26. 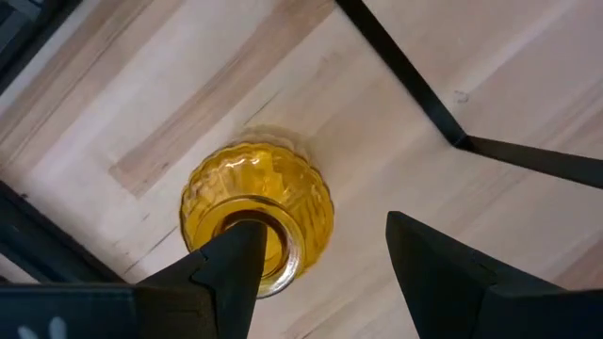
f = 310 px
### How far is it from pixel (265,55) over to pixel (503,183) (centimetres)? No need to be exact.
Roughly 17 centimetres.

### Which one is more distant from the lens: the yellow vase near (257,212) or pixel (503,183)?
Pixel (503,183).

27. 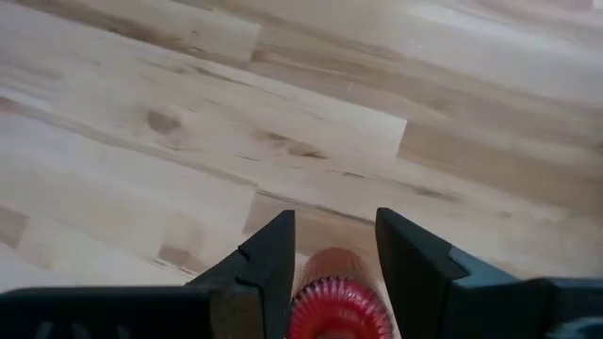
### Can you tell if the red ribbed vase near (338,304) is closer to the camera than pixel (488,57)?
Yes.

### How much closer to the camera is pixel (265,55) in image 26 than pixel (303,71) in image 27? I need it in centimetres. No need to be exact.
9 centimetres.

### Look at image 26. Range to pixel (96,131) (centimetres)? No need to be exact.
Roughly 18 centimetres.

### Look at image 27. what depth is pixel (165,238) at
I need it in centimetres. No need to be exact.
Roughly 26 centimetres.

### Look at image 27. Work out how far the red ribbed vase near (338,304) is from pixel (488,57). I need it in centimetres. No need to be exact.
Roughly 23 centimetres.

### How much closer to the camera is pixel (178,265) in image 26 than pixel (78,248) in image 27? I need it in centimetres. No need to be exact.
20 centimetres.

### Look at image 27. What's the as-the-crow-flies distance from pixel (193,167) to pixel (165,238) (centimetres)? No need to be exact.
Roughly 7 centimetres.

